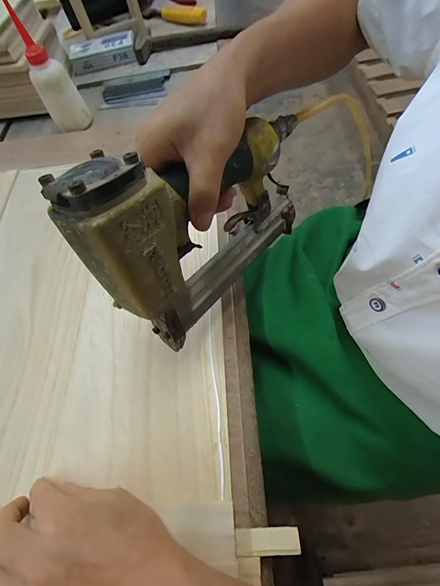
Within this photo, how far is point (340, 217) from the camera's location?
403mm

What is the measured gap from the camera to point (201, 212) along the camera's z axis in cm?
21.8

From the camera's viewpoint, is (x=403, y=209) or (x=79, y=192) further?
(x=403, y=209)

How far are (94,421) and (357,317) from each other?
253 millimetres

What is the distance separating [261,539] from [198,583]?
6.9 cm

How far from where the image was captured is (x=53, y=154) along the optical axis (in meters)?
0.50

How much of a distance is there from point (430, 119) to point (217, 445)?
11.47 inches

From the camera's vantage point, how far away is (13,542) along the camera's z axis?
193 mm

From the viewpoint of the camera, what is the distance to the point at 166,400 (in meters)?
0.28

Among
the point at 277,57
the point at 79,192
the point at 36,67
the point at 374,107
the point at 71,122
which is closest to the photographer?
the point at 79,192

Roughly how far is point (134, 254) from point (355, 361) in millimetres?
227

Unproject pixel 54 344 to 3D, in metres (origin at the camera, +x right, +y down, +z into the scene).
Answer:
(-0.177, 0.055, 0.326)

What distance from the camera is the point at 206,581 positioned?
0.584ft

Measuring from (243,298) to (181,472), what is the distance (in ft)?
0.59

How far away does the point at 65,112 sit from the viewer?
515 millimetres

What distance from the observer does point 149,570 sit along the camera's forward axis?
0.18m

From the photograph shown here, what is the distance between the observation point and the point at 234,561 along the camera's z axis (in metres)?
0.21

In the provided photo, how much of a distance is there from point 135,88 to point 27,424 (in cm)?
59.3

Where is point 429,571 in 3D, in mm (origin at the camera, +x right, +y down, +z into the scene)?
(265, 353, 385)

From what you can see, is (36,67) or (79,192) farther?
(36,67)

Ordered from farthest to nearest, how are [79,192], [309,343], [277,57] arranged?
[309,343] > [277,57] > [79,192]

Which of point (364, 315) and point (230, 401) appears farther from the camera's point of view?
point (230, 401)

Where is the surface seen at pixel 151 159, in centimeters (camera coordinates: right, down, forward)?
(-4.6, -9.0, 20.5)
